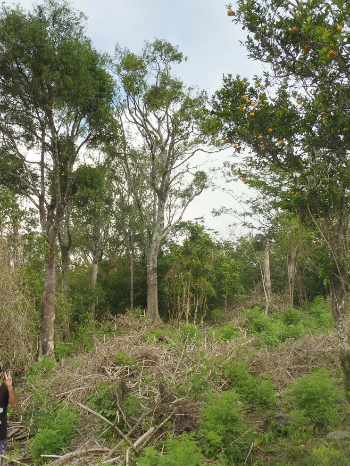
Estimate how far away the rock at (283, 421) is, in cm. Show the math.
Edge pixels: (275, 428), (290, 415)
True span ≈ 24.1 cm
Apparent span = √((290 - 275)² + (428 - 415)²) = 20 px
Focal length ≈ 390 px
Distance from the camera = focal length · true span / apparent span = 390 · 24.1 / 20 = 469.9 cm
